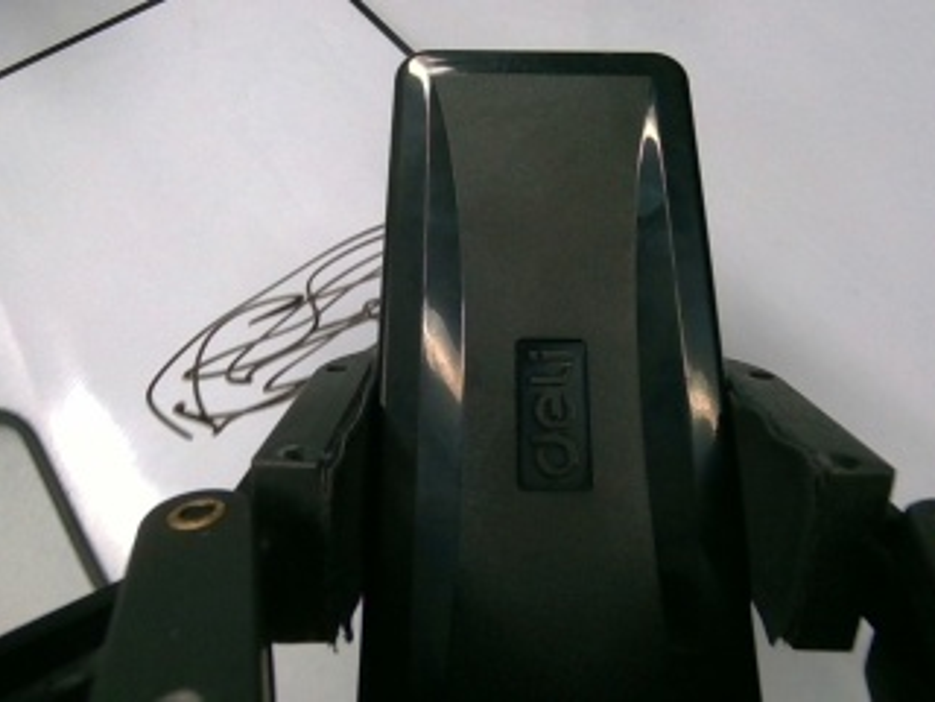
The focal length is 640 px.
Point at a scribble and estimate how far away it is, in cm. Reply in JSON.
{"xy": [276, 343], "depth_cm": 17.7}
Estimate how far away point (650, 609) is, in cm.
7.2
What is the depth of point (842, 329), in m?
0.173
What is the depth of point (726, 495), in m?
0.077
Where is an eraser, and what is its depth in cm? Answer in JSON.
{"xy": [544, 352], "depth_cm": 8.1}
